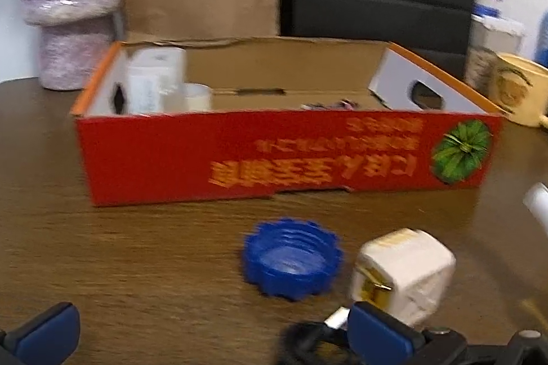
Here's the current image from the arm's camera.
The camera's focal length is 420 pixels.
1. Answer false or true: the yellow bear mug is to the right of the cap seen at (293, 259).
true
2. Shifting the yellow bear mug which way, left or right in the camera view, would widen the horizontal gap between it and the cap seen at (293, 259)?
right
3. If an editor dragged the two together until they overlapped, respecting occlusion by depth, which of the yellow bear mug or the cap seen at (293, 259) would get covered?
the yellow bear mug
